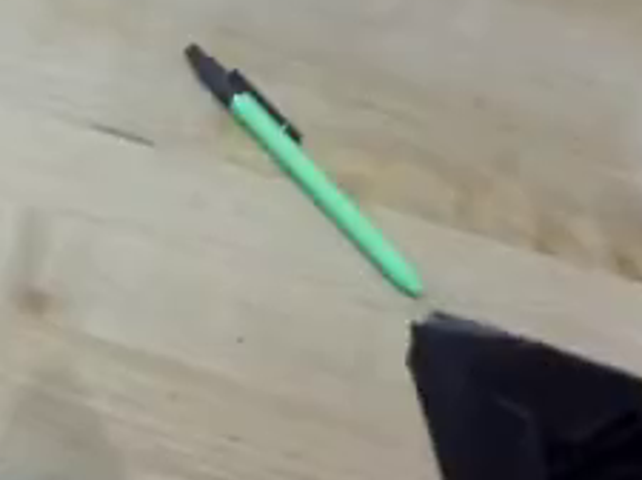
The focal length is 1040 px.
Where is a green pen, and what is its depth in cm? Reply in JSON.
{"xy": [306, 178], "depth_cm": 43.9}
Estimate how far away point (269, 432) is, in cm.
40.3
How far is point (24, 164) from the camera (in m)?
0.44
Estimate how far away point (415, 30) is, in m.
0.48
